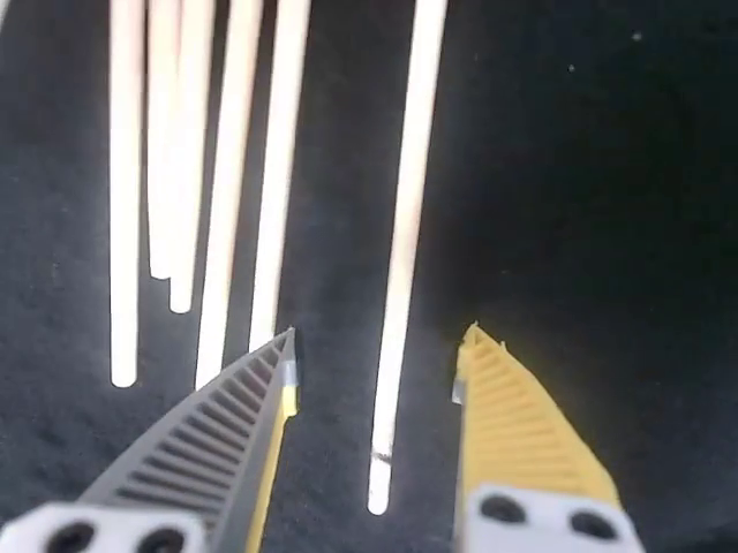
**Checking: how far is the single chopstick @ (405, 232) from my camera right now? Use centimetres. Leave out the unit.**
12.8

**Say the depth of the point at (200, 507). Use centimetres. Leave out the unit.**
7.7

**In this image, is the point at (75, 169) over 7 cm away from the camera? Reply YES or NO.**
YES

